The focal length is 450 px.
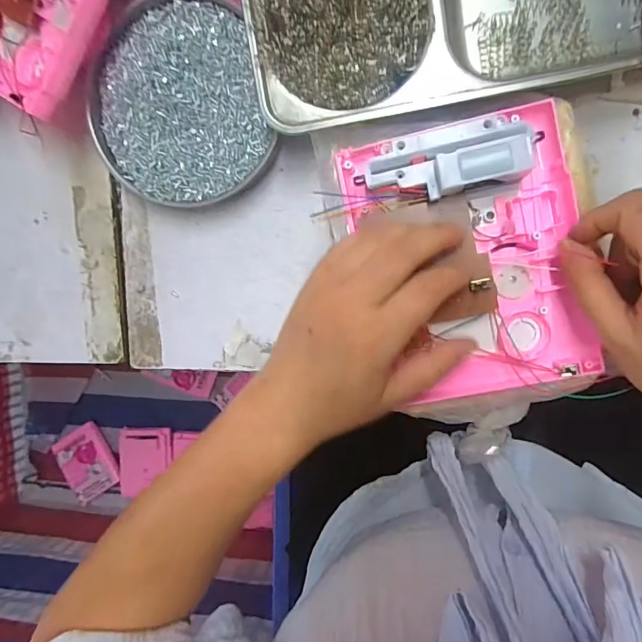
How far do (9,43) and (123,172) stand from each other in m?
0.122

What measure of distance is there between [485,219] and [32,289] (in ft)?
1.107

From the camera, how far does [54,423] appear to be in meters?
1.202

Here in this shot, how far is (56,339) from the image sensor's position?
1.218ft

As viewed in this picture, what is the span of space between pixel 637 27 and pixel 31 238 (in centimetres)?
44.4

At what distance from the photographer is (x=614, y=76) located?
0.853ft

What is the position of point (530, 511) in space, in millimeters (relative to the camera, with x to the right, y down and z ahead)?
(119, 108, 249)

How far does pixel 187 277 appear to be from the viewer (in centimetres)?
35.0

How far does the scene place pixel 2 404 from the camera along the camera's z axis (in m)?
1.130

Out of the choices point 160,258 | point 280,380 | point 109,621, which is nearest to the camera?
point 280,380

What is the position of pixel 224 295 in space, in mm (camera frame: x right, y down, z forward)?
(-71, -20, 346)

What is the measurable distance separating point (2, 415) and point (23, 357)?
36.63 inches

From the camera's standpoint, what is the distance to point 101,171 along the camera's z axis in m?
0.343

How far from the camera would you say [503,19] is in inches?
10.84

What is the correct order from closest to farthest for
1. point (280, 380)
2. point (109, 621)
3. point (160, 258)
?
point (280, 380) < point (109, 621) < point (160, 258)

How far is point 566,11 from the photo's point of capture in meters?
0.268

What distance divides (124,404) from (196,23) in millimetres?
1006

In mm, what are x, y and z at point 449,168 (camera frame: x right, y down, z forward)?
(70, -83, 239)

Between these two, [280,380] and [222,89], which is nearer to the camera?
[280,380]

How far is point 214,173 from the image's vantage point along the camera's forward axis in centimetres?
31.7

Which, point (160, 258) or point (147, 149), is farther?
point (160, 258)

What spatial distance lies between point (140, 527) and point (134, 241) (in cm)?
20.1

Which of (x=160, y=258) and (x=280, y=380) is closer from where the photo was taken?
(x=280, y=380)
